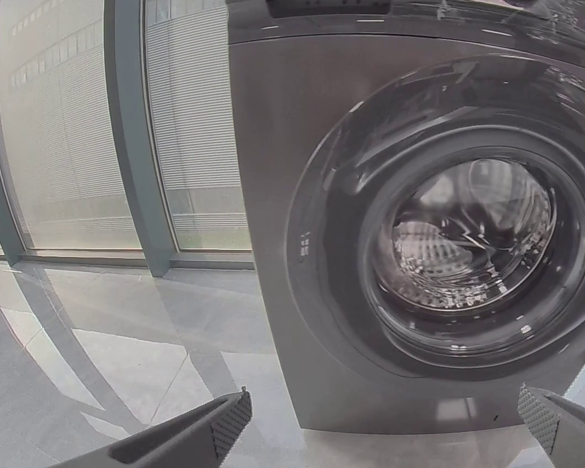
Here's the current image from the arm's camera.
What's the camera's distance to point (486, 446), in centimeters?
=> 43.0 centimeters
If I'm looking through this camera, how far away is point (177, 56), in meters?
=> 1.042 meters
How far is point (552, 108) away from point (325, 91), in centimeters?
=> 23.3 centimeters
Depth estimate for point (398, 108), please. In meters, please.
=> 0.239 meters
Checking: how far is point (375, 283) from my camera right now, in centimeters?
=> 36.5 centimeters
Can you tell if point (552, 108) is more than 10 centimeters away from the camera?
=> yes
